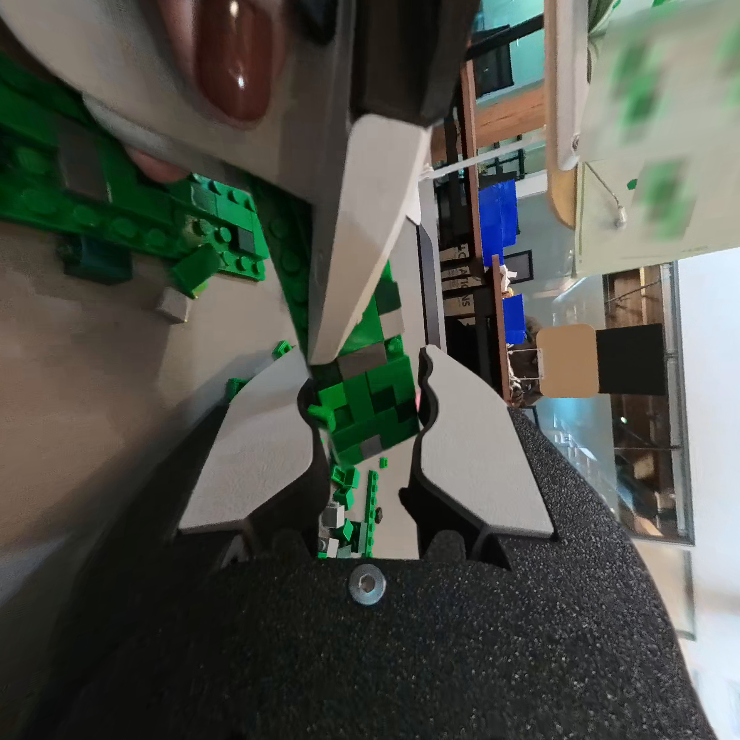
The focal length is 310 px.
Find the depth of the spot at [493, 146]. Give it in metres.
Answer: 2.872
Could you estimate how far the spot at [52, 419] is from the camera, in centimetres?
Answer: 6.7
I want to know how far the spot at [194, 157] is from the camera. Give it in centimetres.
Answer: 6.7
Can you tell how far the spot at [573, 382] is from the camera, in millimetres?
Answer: 1453
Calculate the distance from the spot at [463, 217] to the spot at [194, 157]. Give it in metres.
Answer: 1.791
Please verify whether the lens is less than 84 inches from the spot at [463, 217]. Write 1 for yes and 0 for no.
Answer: 1
